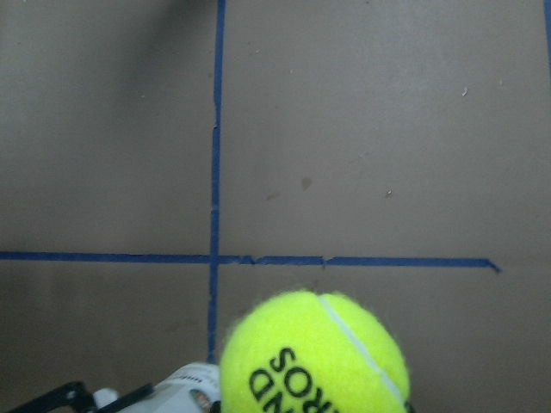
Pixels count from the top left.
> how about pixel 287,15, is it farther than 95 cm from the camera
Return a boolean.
false
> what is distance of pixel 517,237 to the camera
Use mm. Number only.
436
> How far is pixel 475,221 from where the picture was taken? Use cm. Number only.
44.3
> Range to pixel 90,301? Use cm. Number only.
46.9
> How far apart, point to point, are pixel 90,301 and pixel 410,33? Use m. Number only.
0.501
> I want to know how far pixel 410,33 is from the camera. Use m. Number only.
0.485
